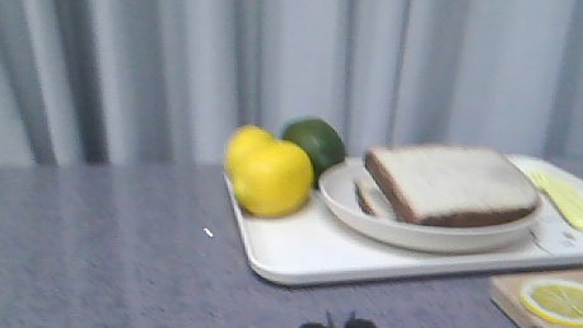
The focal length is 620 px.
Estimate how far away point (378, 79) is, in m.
0.737
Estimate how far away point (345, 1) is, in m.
0.698
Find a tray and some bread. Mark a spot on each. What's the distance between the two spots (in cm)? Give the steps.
Tray: pixel (304, 248), depth ≈ 50.9 cm
Bread: pixel (438, 184), depth ≈ 52.7 cm
Difference across the image ≈ 12.4 cm
Depth difference = 52.7 − 50.9 = 1.8 cm
Total distance = √(difference across the image² + depth difference²) = √(12.4² + 1.8²) = 12.5 cm
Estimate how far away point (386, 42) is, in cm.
72.3
